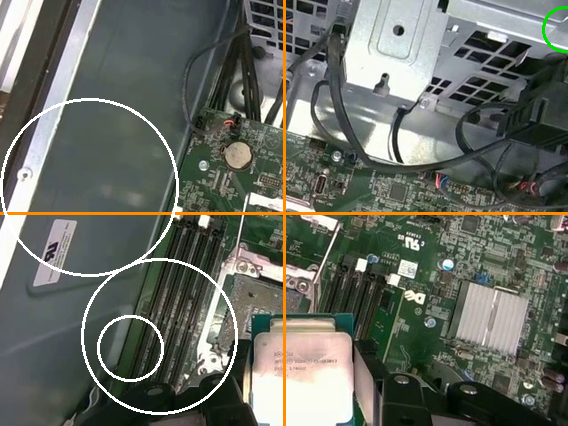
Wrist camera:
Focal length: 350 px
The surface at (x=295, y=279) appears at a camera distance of 0.253 meters.
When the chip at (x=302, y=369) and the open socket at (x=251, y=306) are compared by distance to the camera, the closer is the chip.
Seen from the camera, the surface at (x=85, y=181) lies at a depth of 0.153 meters.
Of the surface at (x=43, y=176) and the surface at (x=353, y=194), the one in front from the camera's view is the surface at (x=43, y=176).
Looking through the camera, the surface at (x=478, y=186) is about 0.264 meters away.
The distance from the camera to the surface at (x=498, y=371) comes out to 0.254 meters.
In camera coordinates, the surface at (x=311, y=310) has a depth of 0.257 meters.
